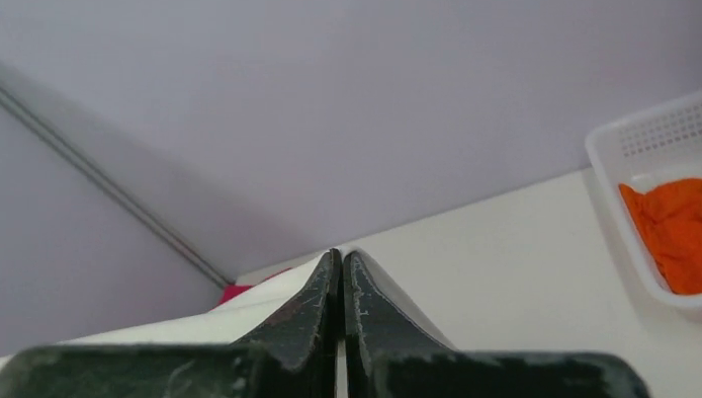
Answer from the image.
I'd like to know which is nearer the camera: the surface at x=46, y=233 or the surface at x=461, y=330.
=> the surface at x=461, y=330
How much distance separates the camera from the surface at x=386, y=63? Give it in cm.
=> 73.1 centimeters
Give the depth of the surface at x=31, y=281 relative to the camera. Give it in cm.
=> 84.0 centimeters
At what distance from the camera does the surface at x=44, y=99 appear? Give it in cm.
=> 89.5 centimeters
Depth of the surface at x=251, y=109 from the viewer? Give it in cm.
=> 83.6 centimeters
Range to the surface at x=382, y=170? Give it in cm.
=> 89.2 centimeters
